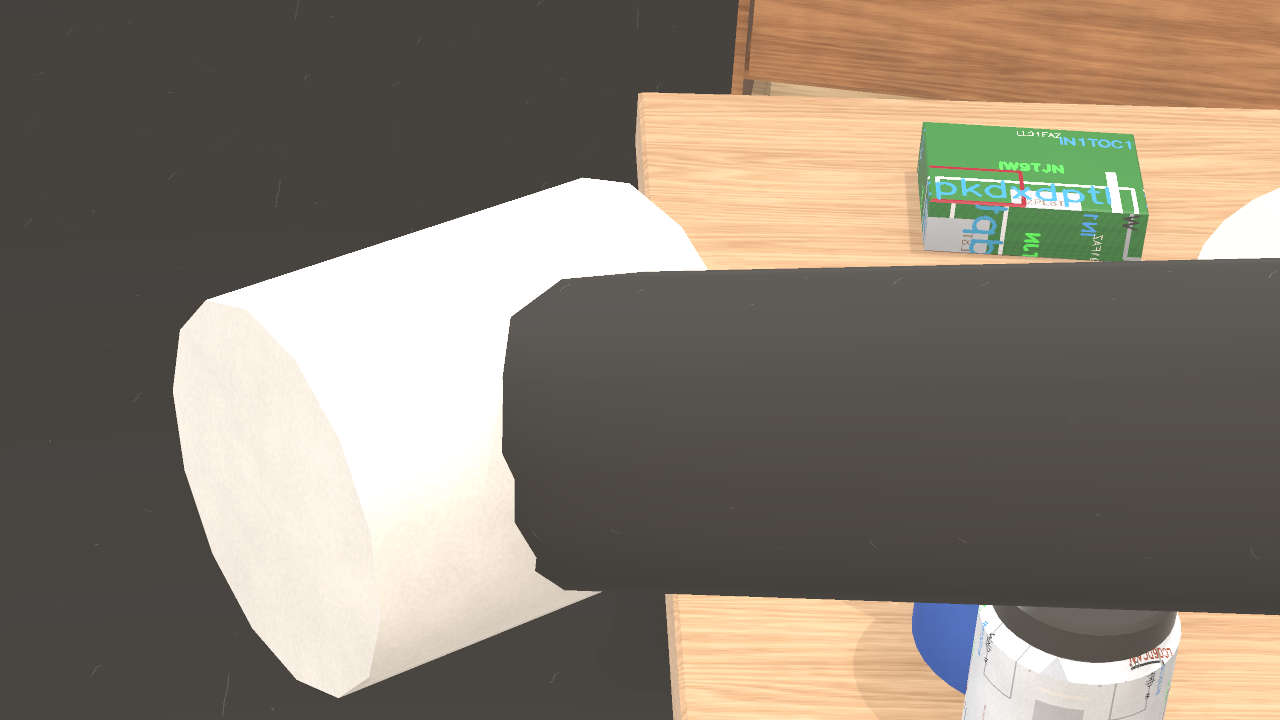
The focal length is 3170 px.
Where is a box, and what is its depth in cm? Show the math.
Position in the image: (1031, 192)
Edge pixels: (918, 185), (1145, 199)
Apparent size = √((1145 − 918)² + (199 − 185)²) = 227 px
Physical size ≈ 9.9 cm
Distance from the camera = focal length × physical size ÷ apparent size = 3170 × 9.9 ÷ 227 = 138.3 cm
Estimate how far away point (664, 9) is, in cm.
332.3
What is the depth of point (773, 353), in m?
0.493
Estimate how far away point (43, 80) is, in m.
3.141
